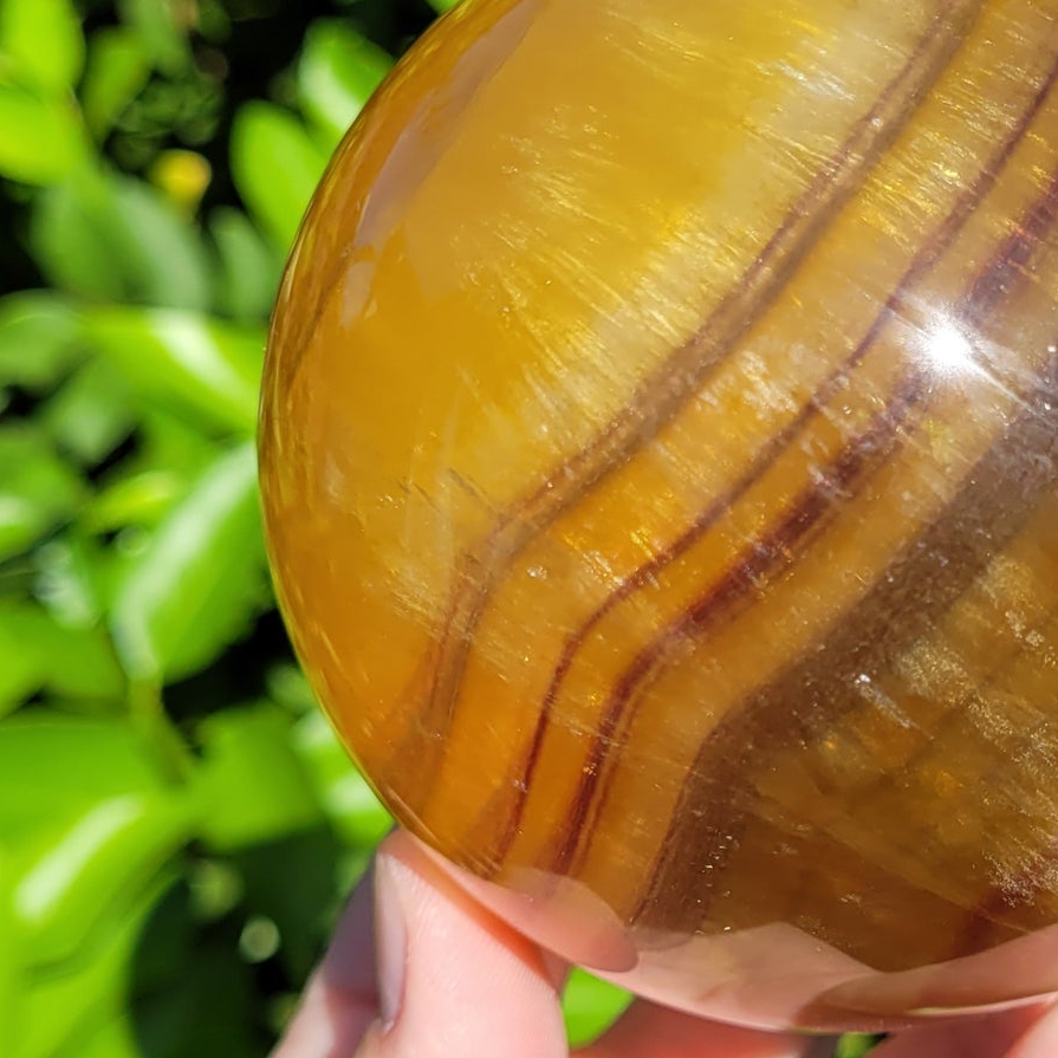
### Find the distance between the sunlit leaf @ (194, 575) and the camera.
35.2 cm

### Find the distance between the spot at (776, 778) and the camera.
26.5 cm

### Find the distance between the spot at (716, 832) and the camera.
26.9 cm

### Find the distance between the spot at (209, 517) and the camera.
35.4 cm

